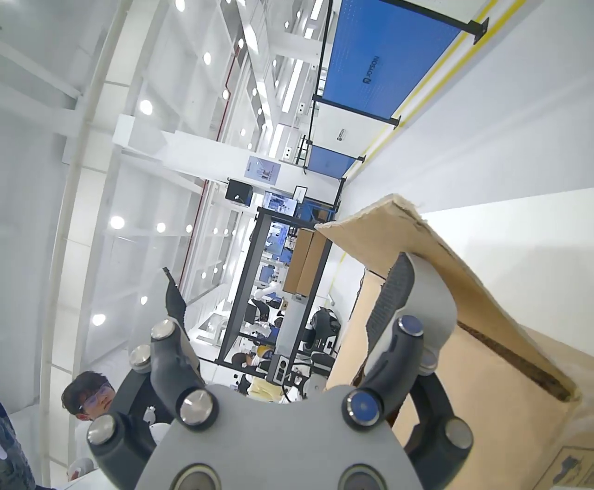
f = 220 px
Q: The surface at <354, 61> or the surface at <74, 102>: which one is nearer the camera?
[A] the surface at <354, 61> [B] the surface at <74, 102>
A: [A] the surface at <354, 61>
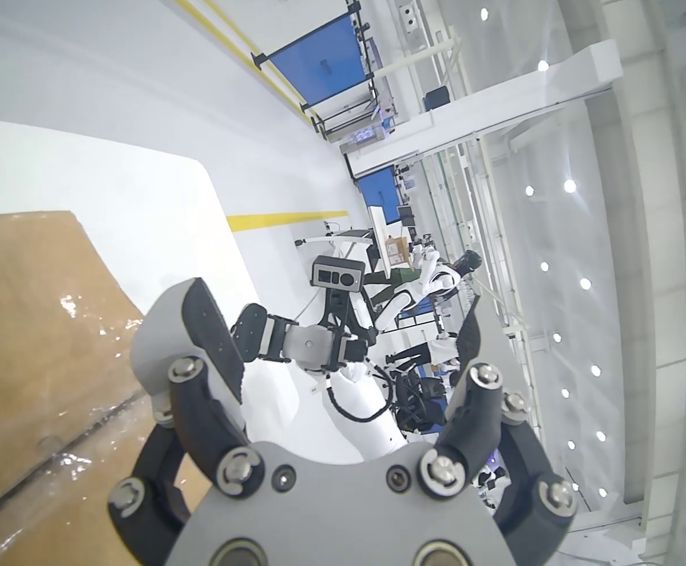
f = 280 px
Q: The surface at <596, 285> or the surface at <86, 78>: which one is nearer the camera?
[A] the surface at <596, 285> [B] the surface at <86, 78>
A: [B] the surface at <86, 78>
